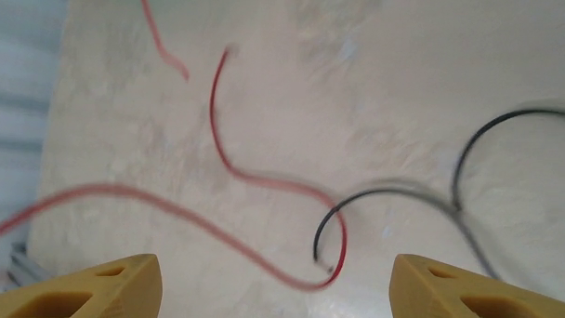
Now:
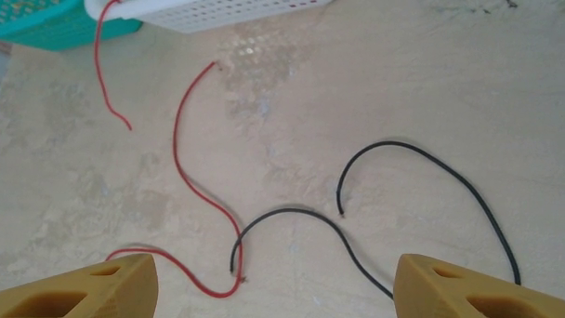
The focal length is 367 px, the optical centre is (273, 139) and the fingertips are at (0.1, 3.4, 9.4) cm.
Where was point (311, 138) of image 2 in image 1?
[415, 90]
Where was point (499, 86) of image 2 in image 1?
out of view
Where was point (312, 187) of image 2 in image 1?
[415, 156]
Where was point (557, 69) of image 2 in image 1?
out of view
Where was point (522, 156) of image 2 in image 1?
out of view
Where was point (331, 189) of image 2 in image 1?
[442, 162]
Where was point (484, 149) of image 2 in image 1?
out of view
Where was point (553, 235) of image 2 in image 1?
out of view
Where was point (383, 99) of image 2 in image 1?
[529, 36]
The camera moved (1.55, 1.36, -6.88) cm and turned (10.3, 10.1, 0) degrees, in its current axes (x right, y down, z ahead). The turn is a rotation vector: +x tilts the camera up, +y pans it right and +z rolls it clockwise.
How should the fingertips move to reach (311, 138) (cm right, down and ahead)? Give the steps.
Match in image 1: (415, 90)
Lens distortion: small
Without the rotation = (415, 90) rotated by (-10.3, -10.1, 0) degrees = (344, 157)
Shift in x = 344 − 311 = 33 px
Pixels from centre = 344 − 273 = 71 px
Depth = (focal length × move right − pixels from centre × move ahead) ÷ shift = (367 × 1.55 − 71 × (-6.88)) ÷ 33 = (568.85 − (-488.48)) ÷ 33 = 1057.33 ÷ 33 = 32.0 cm
Right of the camera = (x − centre x) × depth ÷ focal length = (311 − 273) × 32.0 ÷ 367 = 3.3 cm
Down from the camera = (y − centre y) × depth ÷ focal length = (138 − 139) × 32.0 ÷ 367 = -0.1 cm
From the fingertips = (right, down, depth) − fingertips = (3.3, -0.1, 32.0) − (0.1, 3.4, 9.4) = (3.2, -3.5, 22.6) cm
Would closing now pinch that exact spot? no
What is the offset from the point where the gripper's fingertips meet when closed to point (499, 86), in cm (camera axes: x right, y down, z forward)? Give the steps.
Match in image 1: out of view, so can't triangulate
Estimated depth ≈ 26.1 cm
Right of the camera = (x − centre x) × depth ÷ focal length = (499 − 273) × 26.1 ÷ 367 = 16.1 cm
Down from the camera = (y − centre y) × depth ÷ focal length = (86 − 139) × 26.1 ÷ 367 = -3.8 cm
From the fingertips = (right, down, depth) − fingertips = (16.1, -3.8, 26.1) − (0.1, 3.4, 9.4) = (16.0, -7.2, 16.7) cm
Would closing now pinch that exact spot? no
